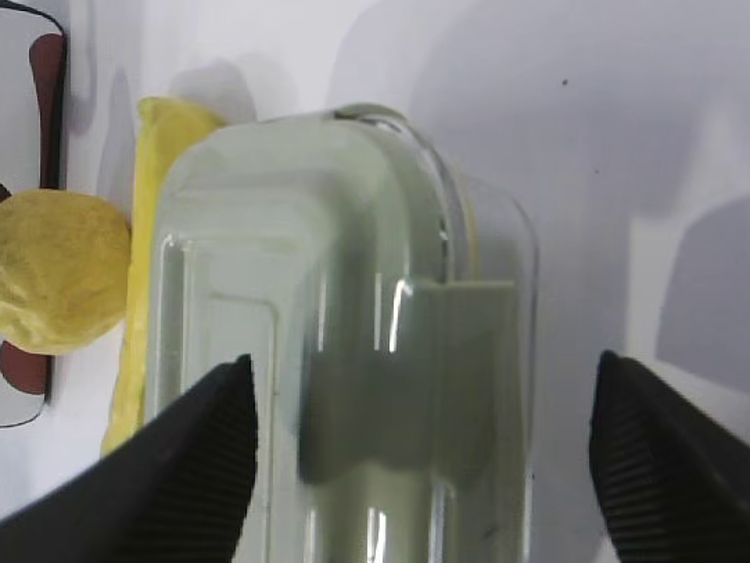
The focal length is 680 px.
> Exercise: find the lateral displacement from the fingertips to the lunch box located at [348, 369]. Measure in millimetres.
left: 12
